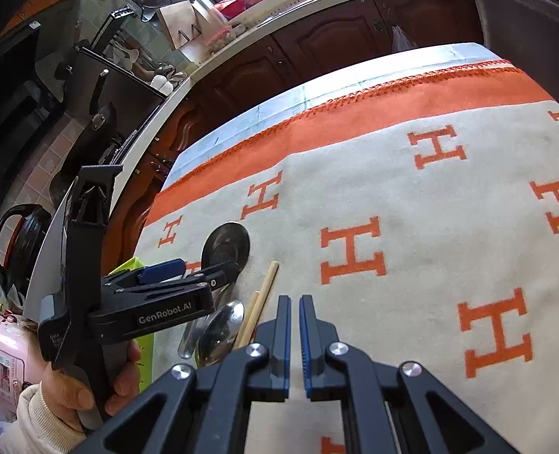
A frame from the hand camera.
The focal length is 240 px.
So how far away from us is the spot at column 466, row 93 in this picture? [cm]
16.3 centimetres
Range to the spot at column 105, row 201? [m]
0.116 metres
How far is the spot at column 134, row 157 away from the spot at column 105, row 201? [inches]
20.2 inches
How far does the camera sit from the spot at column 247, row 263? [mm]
209 millimetres
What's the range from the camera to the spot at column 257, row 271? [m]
0.198 metres
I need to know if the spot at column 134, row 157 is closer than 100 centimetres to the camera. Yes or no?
Yes
